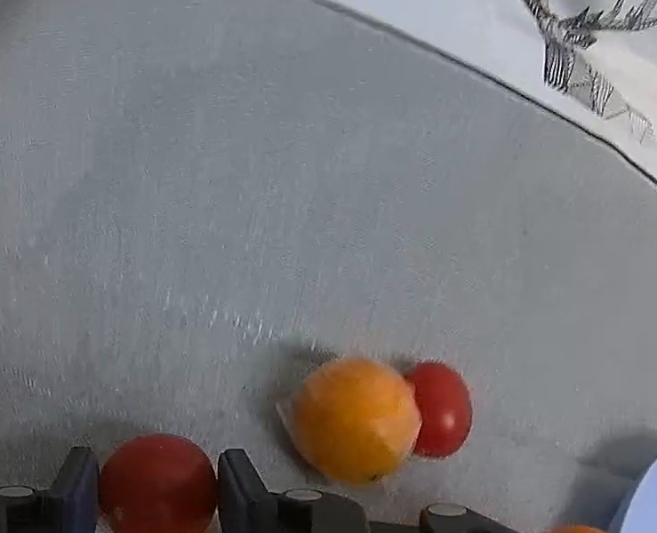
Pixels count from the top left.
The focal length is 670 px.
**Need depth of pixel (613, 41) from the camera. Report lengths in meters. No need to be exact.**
around 0.49 m

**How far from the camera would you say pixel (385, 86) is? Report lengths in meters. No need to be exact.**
around 0.33 m

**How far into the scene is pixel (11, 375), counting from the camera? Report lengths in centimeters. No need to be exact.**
around 18 cm

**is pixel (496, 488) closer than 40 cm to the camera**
yes

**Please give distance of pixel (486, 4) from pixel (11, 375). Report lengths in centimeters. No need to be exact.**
around 39 cm

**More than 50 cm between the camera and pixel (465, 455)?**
no

